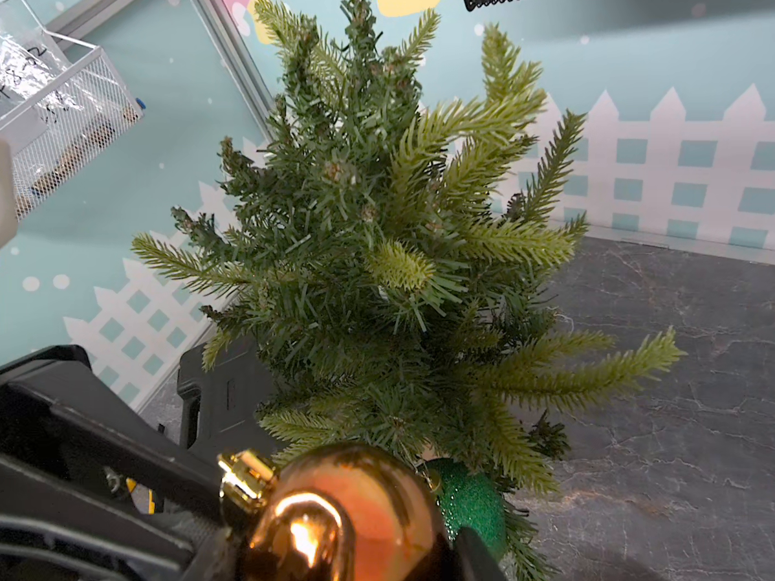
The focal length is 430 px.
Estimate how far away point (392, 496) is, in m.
0.081
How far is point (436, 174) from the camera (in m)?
0.193
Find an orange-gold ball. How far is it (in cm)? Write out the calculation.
Position in the image: (347, 548)
Edges: (241, 572), (445, 575)
Apparent span = sqrt((445 - 241)^2 + (575 - 572)^2) = 204 px
True span ≈ 3.7 cm
Distance = focal length * true span / apparent span = 430 * 3.7 / 204 = 7.8 cm
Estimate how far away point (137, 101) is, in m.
0.539
